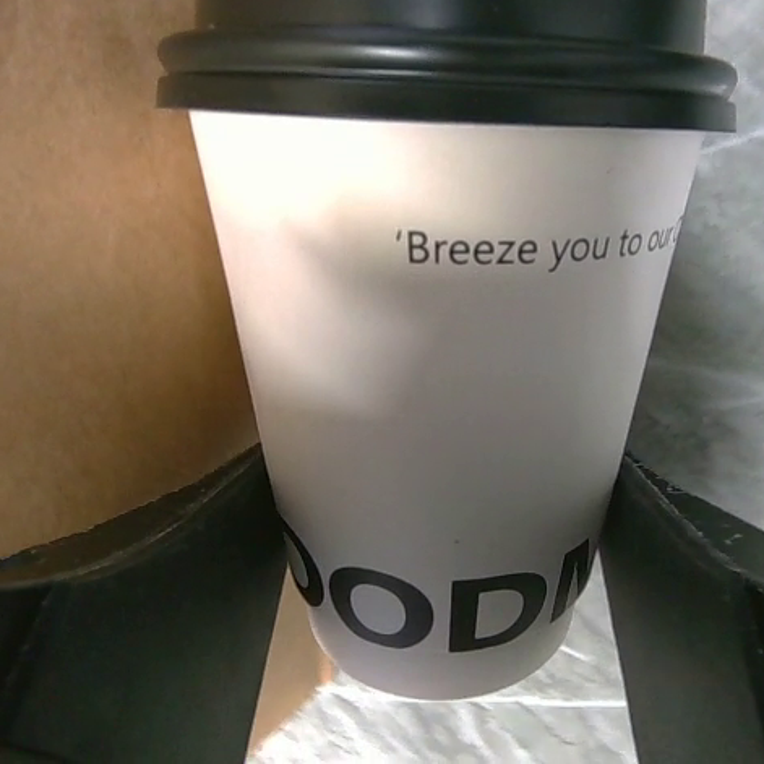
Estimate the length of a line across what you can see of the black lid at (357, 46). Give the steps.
True size ≈ 6.7 cm
Edges: (164, 40), (714, 58)
Size in pixels = √((714 − 164)² + (58 − 40)²) = 550 px
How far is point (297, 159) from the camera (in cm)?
7.2
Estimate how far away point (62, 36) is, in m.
0.086
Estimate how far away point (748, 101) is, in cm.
12.7
